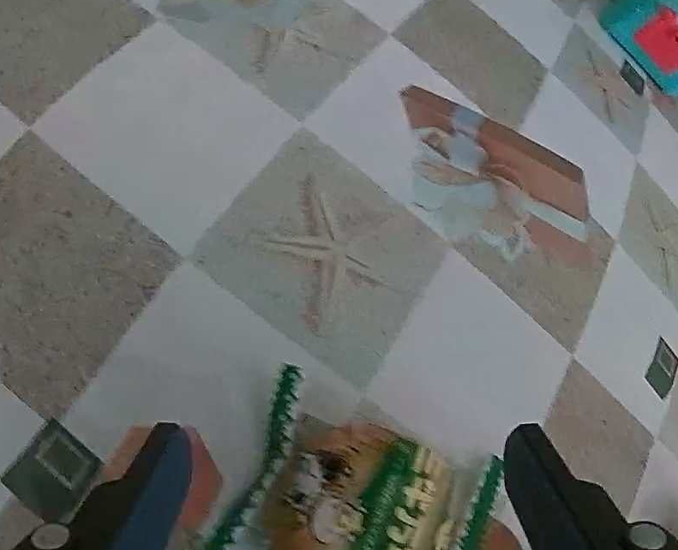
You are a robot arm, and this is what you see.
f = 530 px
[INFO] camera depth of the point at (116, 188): 146 mm
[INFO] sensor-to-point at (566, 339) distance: 192 mm
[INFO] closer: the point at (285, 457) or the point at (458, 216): The point at (285, 457)
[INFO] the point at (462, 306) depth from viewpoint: 178 mm
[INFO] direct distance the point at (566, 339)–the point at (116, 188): 170 mm
